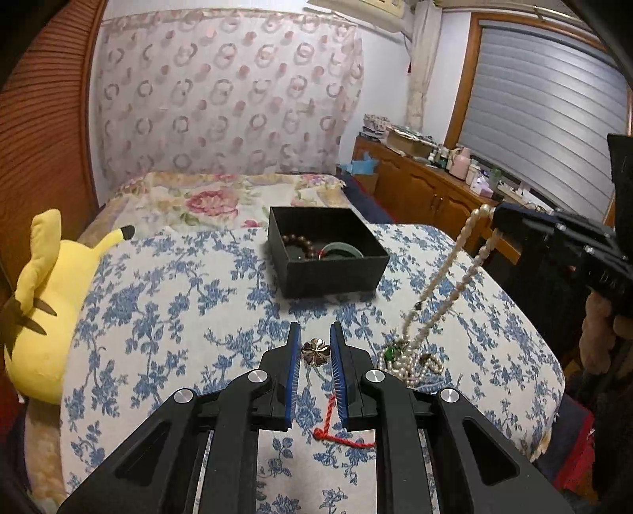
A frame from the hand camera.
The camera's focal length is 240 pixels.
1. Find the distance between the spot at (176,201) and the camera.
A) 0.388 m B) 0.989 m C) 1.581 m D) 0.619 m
B
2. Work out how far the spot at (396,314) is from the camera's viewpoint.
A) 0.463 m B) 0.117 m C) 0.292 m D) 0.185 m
C
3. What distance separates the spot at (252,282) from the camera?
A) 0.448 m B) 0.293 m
B
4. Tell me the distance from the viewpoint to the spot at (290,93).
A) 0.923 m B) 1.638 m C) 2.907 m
B
